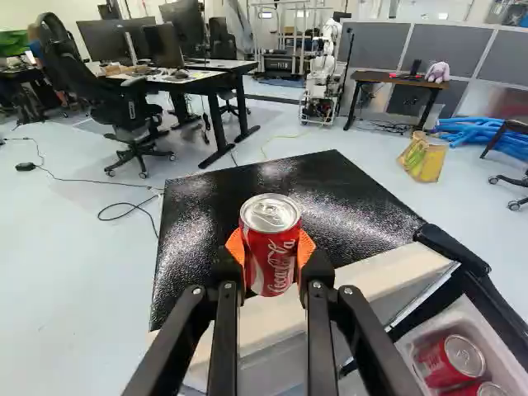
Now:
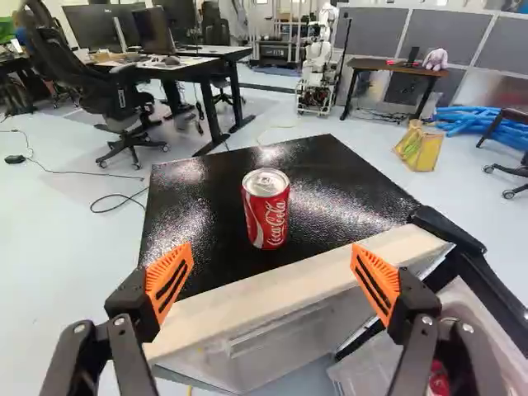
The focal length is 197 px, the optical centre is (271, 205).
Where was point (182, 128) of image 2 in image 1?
[189, 138]
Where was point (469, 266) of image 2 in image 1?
[473, 285]
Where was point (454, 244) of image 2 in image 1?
[459, 263]
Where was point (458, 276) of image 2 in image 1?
[463, 294]
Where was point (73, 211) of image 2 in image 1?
[81, 219]
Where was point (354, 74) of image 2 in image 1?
[357, 86]
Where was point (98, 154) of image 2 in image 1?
[107, 163]
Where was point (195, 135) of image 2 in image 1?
[201, 145]
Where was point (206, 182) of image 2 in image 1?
[216, 198]
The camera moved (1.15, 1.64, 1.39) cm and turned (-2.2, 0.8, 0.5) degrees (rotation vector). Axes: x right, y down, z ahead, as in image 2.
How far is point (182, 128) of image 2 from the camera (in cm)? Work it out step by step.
Match in image 1: (189, 138)
Lens distortion: small
Corrected for the turn = (189, 138) rotated by (2.2, -0.8, -0.5) degrees = (184, 130)
Parallax in x = 184 - 182 = 2 px, too small to triangulate
Depth by eye ≈ 256.0 cm
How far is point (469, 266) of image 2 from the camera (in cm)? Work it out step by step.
Match in image 1: (473, 285)
Lens distortion: too large to triangulate
Depth by eye ≈ 27.3 cm
